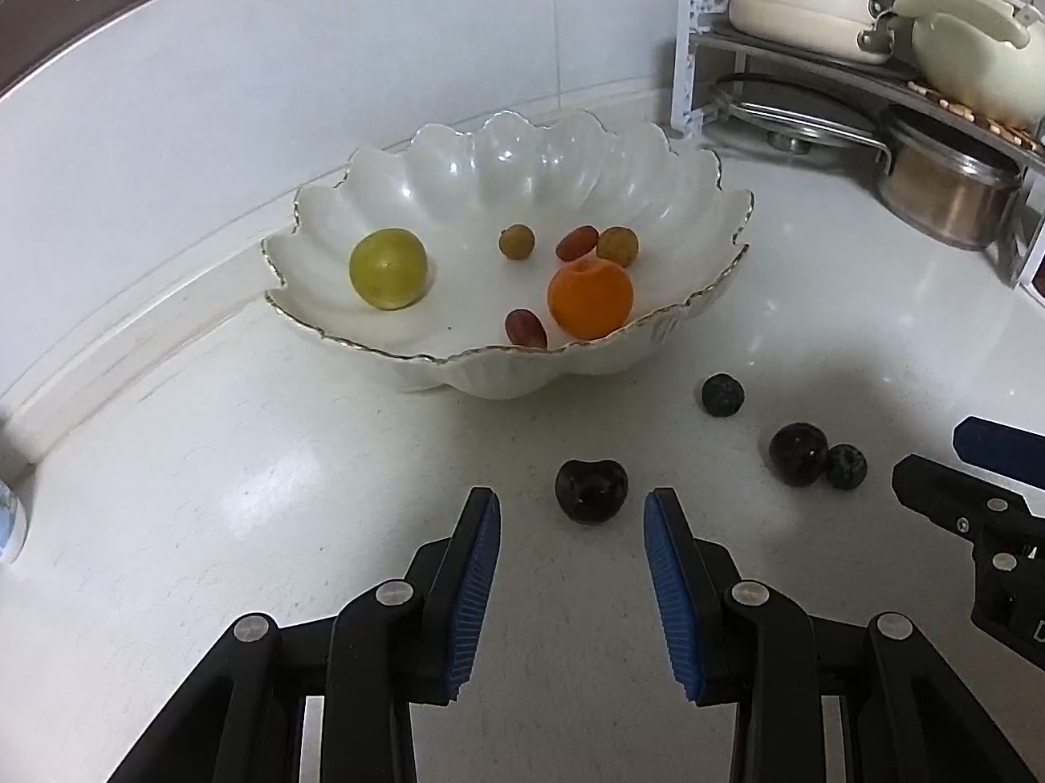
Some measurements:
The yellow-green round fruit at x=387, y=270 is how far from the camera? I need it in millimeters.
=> Approximately 264 mm.
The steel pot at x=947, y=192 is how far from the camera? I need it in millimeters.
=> Approximately 334 mm.
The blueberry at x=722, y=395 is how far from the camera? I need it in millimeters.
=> Approximately 236 mm.
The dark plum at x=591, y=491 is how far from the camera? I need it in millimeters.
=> Approximately 192 mm.
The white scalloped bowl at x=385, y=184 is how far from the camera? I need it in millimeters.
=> Approximately 333 mm.
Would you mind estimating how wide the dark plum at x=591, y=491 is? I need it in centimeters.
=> 3.0 cm wide.
